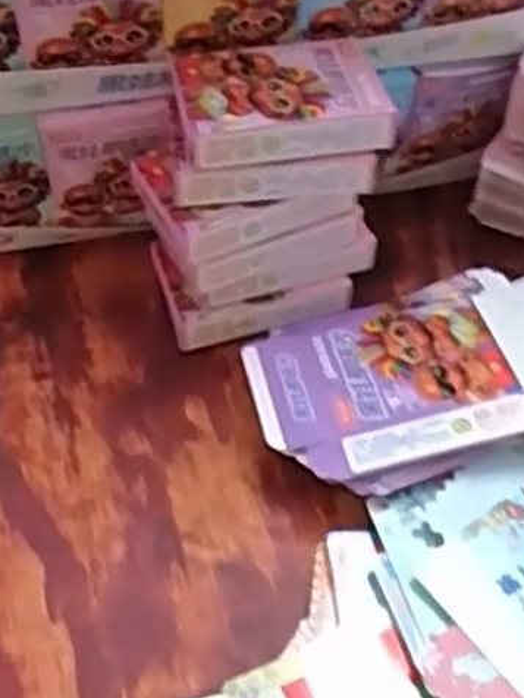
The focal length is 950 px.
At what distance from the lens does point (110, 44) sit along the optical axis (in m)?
0.439

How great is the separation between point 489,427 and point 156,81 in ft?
0.753

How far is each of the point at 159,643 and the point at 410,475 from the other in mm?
127

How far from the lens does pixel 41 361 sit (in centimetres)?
49.8

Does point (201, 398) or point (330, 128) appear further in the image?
point (201, 398)

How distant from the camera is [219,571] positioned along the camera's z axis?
43.3 cm

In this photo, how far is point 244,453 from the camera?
18.30 inches

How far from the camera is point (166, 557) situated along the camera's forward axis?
0.435 meters

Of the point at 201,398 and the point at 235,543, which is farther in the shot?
the point at 201,398

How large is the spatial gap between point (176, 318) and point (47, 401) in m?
0.076

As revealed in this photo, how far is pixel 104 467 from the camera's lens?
1.507ft

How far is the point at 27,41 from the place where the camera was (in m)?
0.430

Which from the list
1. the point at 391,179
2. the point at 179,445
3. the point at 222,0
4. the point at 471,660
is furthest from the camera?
the point at 391,179

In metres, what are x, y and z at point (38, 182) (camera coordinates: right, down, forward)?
(-0.119, -0.089, 0.503)

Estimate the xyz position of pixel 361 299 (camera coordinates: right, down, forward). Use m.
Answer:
(0.055, -0.028, 0.524)

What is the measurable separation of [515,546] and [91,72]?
0.951ft

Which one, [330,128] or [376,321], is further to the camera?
[376,321]

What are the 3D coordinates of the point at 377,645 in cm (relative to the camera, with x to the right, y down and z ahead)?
(4.6, 11.7, 39.6)

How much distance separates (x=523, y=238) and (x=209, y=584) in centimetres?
27.0

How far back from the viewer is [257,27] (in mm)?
449

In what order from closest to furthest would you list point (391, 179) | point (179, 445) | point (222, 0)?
point (222, 0)
point (179, 445)
point (391, 179)

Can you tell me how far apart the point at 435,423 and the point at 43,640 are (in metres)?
0.190

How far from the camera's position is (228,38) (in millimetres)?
450
